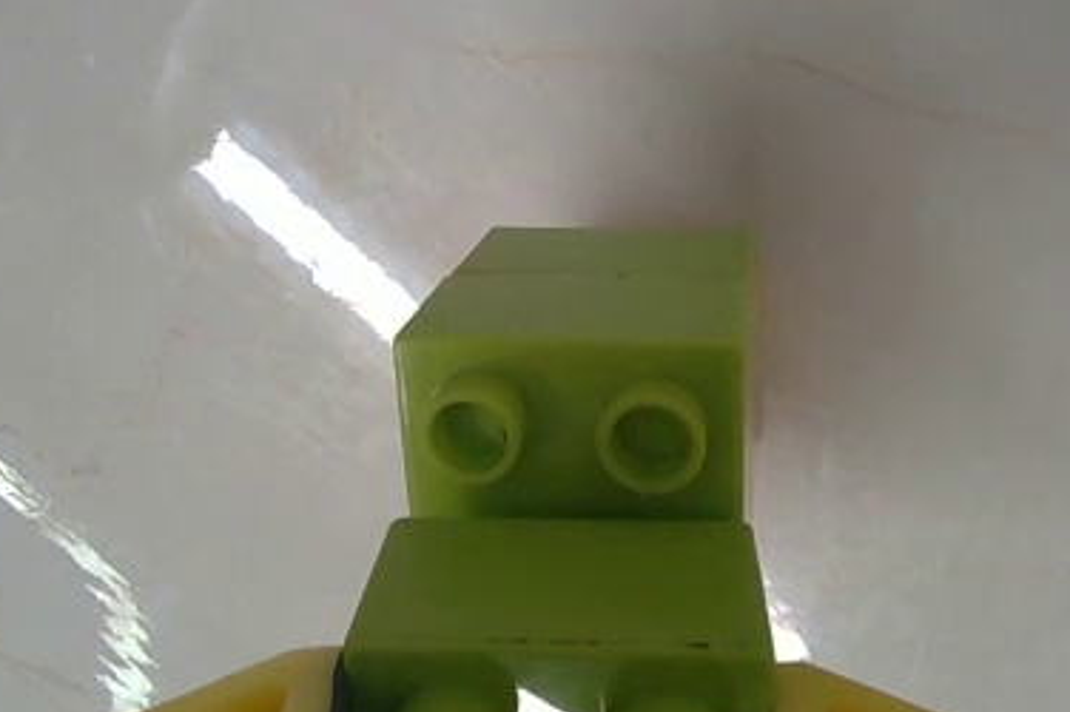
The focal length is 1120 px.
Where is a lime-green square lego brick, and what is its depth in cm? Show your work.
Location: (559, 394)
Endpoints: (402, 395), (747, 395)
Apparent size = 747 − 402 = 345 px
Actual size ≈ 3.1 cm
Distance from the camera = focal length × actual size ÷ apparent size = 1120 × 3.1 ÷ 345 = 10.1 cm
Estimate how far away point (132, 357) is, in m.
0.200
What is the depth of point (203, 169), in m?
0.185
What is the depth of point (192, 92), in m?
0.180
